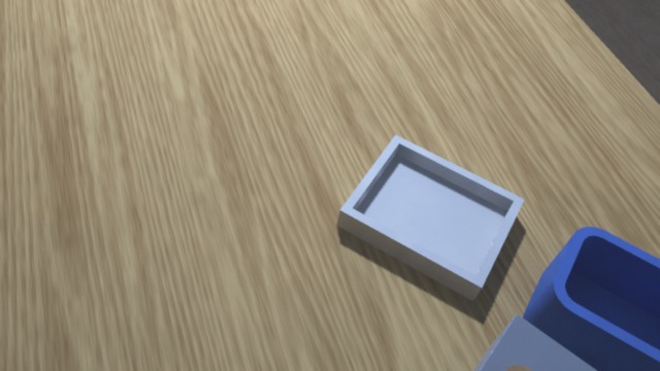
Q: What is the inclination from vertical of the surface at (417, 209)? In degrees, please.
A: 90
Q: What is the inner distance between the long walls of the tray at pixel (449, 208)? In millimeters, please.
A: 65
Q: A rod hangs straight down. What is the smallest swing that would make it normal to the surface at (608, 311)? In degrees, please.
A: 0
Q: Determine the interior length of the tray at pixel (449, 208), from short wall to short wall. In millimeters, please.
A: 82
